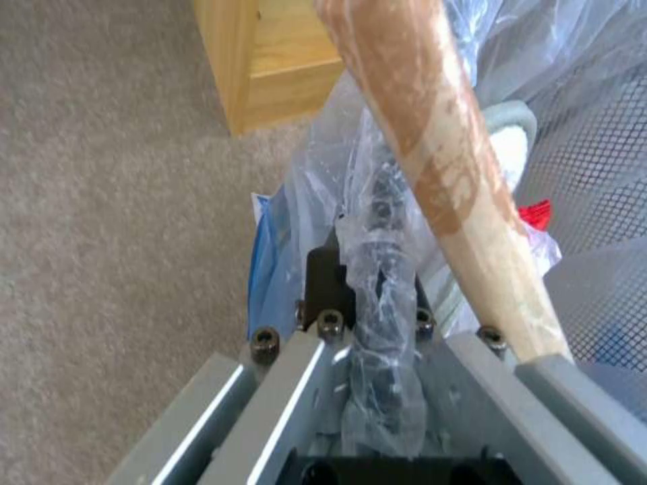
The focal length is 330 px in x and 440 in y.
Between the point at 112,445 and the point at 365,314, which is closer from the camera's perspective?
the point at 365,314

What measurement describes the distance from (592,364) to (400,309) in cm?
20.4

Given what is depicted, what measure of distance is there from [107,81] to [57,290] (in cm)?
21.4

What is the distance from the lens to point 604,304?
0.216 m

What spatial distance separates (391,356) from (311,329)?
2.5 cm

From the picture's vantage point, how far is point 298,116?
49.9cm

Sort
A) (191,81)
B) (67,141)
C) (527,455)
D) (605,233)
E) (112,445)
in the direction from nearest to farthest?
(527,455) → (605,233) → (112,445) → (67,141) → (191,81)

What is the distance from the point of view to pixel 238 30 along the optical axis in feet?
1.152

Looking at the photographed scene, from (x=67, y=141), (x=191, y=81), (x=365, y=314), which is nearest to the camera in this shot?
(x=365, y=314)

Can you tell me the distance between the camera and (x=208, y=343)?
38.5 centimetres

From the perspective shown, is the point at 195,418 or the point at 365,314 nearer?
the point at 195,418

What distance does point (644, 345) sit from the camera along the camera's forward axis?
0.201 meters

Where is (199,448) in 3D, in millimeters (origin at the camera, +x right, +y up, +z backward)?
(-25, -32, -68)

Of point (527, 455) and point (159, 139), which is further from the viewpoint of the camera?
point (159, 139)

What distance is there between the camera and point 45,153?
0.385 metres

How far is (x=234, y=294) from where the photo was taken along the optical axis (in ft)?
1.343

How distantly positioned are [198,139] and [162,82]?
0.265 ft

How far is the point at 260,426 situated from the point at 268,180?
1.356ft

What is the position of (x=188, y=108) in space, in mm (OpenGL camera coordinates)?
(-186, 144, -456)

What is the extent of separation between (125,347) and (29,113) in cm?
24.6

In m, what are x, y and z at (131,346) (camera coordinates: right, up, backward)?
(-0.210, -0.084, -0.361)

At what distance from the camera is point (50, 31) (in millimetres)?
424

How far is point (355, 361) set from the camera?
0.100 meters
